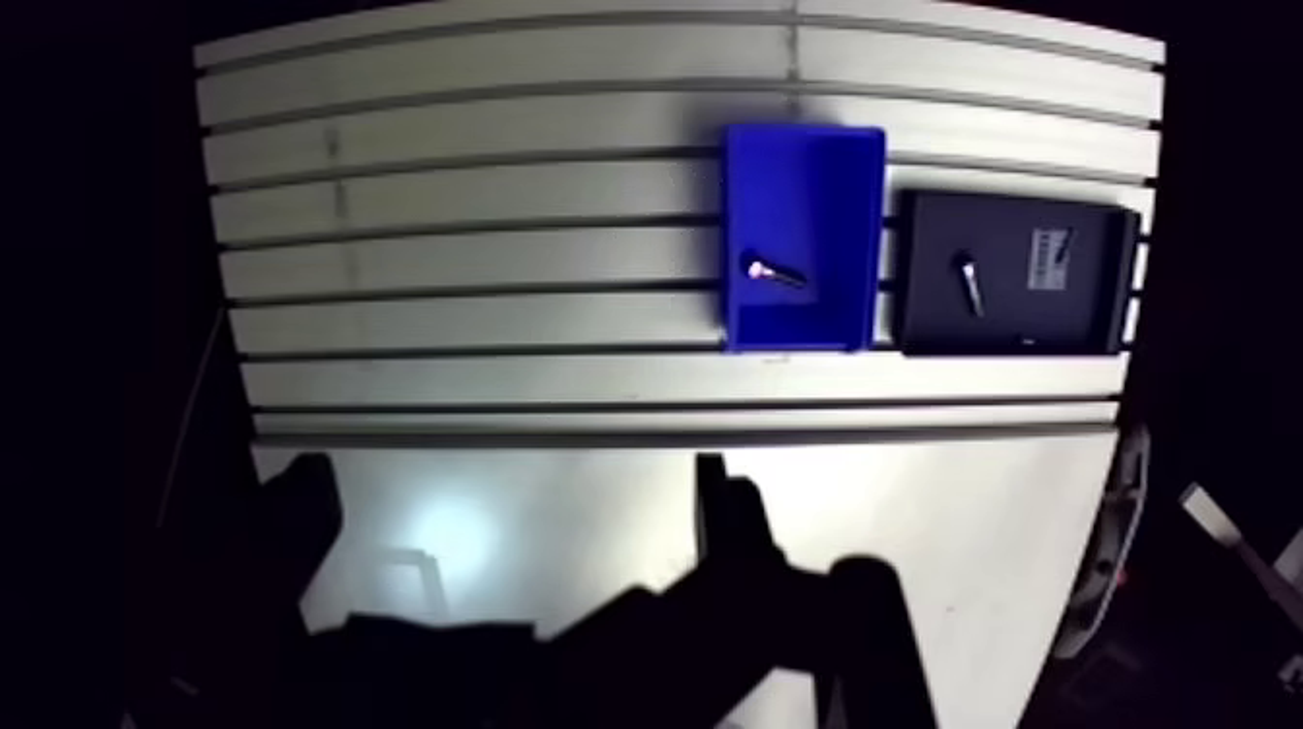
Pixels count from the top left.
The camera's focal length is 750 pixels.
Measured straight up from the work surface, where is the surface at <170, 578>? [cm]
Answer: 44.7 cm.
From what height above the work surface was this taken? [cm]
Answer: 54.3 cm.
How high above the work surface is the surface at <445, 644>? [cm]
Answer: 46.4 cm.
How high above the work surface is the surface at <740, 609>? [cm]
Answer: 45.3 cm.
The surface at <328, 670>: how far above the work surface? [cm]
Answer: 47.5 cm.
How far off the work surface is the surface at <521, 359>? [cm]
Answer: 0.0 cm.
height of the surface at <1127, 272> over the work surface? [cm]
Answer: 2.5 cm.
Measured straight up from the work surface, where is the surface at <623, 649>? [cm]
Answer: 46.8 cm.
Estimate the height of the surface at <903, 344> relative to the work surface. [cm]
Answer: 2.0 cm.
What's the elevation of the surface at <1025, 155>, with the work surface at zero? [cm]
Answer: 0.0 cm.
